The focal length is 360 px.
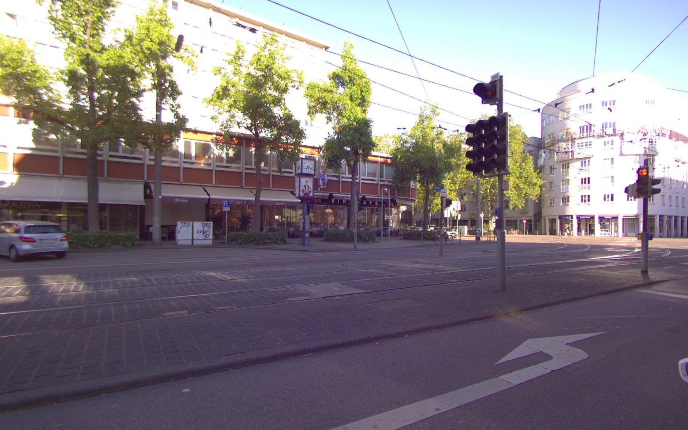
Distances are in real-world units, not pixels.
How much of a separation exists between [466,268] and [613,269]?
180 inches

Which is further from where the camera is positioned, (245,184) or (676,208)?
(676,208)

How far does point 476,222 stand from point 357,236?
16.6 m

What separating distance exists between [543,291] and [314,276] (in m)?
4.98

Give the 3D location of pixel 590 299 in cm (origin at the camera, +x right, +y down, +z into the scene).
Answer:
(472, 155, 684)

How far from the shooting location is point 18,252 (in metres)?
14.4

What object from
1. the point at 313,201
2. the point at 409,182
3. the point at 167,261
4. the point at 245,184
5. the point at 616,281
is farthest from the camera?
the point at 409,182

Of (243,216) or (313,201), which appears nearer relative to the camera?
(243,216)

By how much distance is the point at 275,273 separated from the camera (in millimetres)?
9258

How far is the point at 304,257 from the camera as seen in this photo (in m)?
15.0

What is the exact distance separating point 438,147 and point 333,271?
2584cm

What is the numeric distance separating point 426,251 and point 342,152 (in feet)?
39.4

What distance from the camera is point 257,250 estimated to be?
62.3 ft

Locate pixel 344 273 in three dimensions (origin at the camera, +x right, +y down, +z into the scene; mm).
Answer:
(21, 1457, 9288)

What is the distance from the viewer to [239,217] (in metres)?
29.2

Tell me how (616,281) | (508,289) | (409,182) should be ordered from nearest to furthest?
(508,289), (616,281), (409,182)

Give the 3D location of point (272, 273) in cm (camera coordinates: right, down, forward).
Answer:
(-190, 147, 951)

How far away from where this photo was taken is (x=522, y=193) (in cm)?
6962

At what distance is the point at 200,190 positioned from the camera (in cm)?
2558

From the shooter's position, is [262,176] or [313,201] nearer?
[262,176]

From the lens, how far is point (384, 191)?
119ft

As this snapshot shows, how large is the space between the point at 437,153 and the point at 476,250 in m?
17.4

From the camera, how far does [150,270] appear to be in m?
9.77
